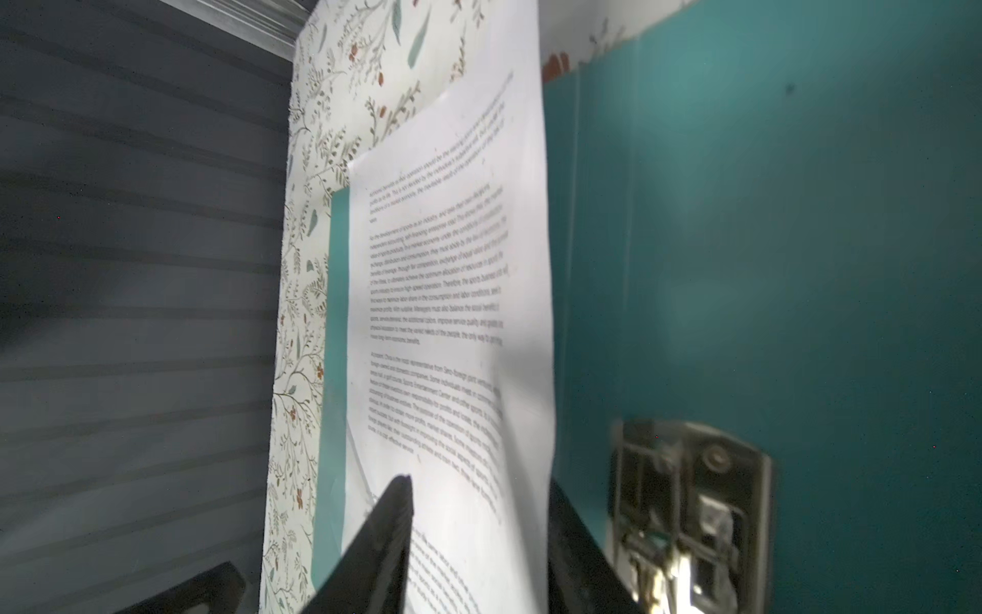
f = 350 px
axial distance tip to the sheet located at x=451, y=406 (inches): 2.5
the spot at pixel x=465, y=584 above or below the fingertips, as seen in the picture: below
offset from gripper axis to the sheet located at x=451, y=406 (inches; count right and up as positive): (-0.3, -1.1)
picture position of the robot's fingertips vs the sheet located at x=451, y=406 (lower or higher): lower
